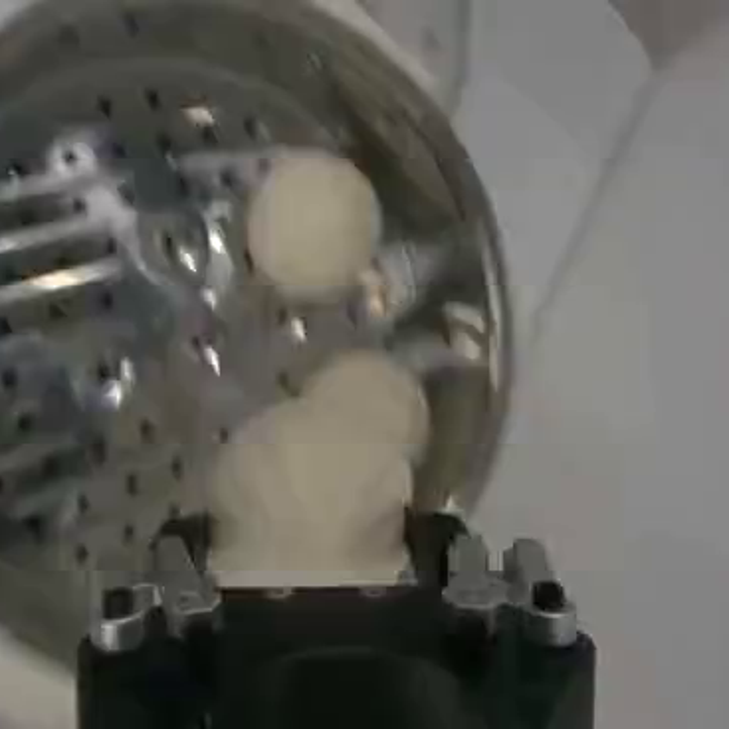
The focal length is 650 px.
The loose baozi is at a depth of 31.5 cm.
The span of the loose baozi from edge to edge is 6.9 cm.
